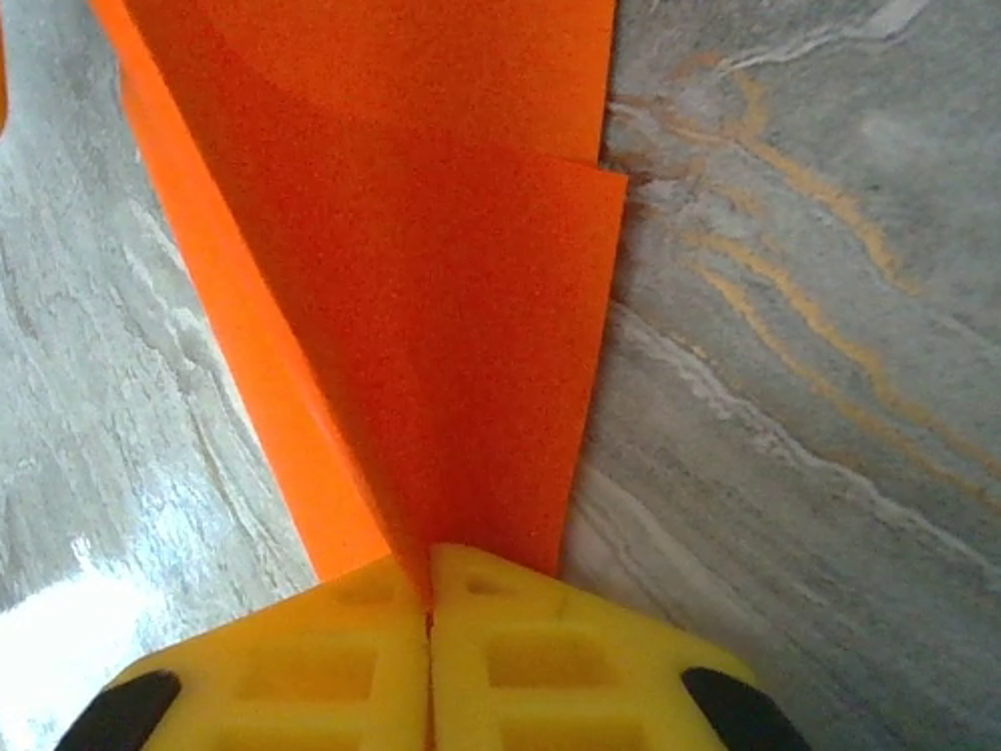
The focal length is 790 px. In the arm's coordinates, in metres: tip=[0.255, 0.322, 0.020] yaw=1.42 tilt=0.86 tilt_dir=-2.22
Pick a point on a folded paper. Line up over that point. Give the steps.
Folded paper: pixel (422, 209)
Going straight down, the gripper lands at: (458, 575)
Offset right in the picture ≈ 0.001 m
Offset up in the picture ≈ 0.045 m
Picture right, in the arm's axes = (cos(yaw), sin(yaw)) = (cos(1.42), sin(1.42)) = (0.150, 0.989)
Picture up, in the arm's axes = (-sin(yaw), cos(yaw)) = (-0.989, 0.150)
Move = offset right × picture right + offset up × picture up = 0.001 × (0.150, 0.989) + 0.045 × (-0.989, 0.150) = (-0.044, 0.008) m
Target = tip + move = (0.255, 0.322) + (-0.044, 0.008) = (0.211, 0.330) m
Length of the move = √((-0.044)² + 0.008²) = 0.045 m
Lined up already (within 0.02 m)? 0.045 ≥ 0.02, so no
